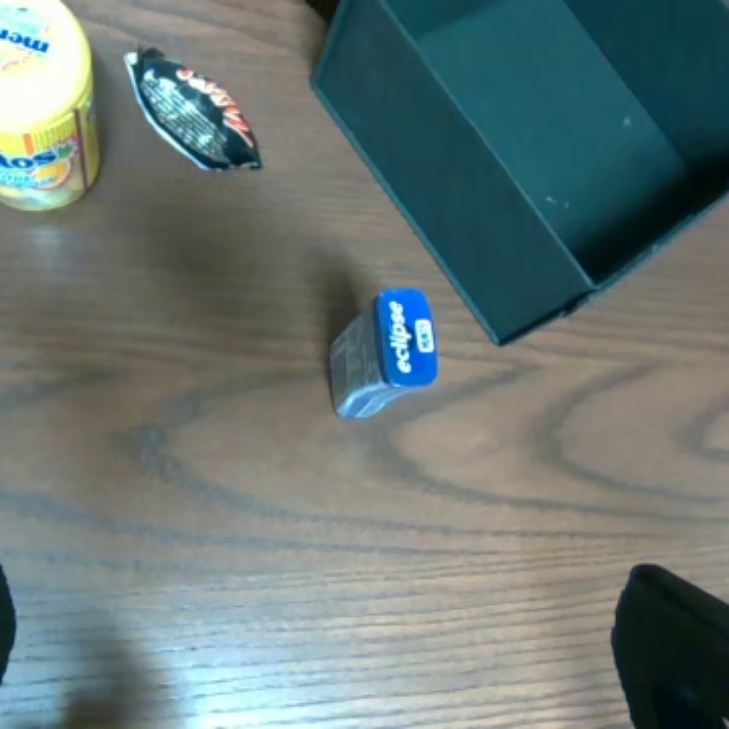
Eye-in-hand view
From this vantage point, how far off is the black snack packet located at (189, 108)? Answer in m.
I'd estimate 0.325 m.
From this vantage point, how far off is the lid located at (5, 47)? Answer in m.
I'd estimate 0.228 m.
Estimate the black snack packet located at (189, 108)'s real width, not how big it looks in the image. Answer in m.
Probably around 0.037 m.
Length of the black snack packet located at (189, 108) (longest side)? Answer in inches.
I make the black snack packet located at (189, 108) about 3.1 in.
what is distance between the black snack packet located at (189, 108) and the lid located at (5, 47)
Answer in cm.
About 10.9 cm.
